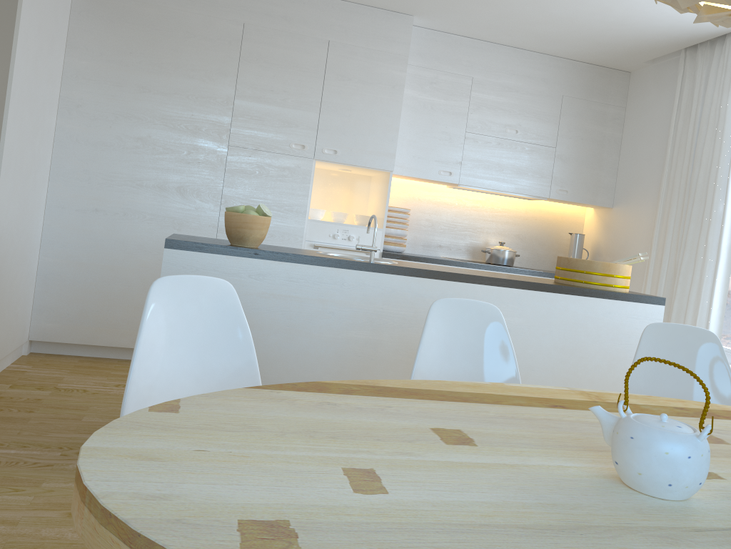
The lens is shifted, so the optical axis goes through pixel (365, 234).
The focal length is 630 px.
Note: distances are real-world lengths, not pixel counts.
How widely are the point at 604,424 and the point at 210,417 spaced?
0.68 meters

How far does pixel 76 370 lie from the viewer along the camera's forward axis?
12.8ft

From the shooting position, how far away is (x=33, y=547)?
6.32ft

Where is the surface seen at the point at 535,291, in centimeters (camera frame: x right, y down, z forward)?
(80, 27, 297)

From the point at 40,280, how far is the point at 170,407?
3.47m

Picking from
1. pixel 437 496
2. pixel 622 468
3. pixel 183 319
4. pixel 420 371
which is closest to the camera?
pixel 437 496

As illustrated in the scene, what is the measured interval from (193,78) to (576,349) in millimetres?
2991

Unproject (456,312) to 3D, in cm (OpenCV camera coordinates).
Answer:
(31, 26, 214)

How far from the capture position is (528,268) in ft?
18.0

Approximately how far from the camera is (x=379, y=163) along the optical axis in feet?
15.2

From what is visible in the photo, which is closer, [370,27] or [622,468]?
[622,468]

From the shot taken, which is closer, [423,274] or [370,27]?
[423,274]

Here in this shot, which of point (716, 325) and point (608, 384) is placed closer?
point (608, 384)

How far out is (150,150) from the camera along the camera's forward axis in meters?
4.25

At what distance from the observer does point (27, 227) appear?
3765mm

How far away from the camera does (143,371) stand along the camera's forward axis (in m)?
1.61

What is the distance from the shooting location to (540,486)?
0.98 meters

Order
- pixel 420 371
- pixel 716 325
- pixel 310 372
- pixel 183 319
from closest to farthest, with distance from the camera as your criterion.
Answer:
pixel 183 319
pixel 420 371
pixel 310 372
pixel 716 325

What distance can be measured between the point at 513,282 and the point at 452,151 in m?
2.21

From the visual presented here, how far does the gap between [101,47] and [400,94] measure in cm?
207

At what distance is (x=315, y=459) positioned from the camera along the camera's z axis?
971 millimetres

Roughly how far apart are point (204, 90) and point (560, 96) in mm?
2833

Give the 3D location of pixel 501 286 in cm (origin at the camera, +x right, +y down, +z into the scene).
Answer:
(63, 24, 293)
